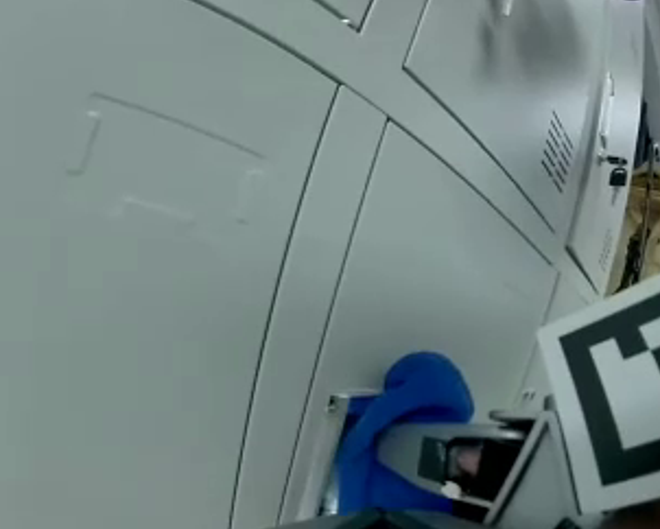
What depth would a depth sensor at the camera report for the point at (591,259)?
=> 0.394 m
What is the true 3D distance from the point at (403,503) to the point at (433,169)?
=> 0.196 m
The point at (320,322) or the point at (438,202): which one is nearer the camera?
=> The point at (320,322)
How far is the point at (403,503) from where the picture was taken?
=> 0.148 m
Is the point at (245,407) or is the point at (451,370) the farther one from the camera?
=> The point at (451,370)
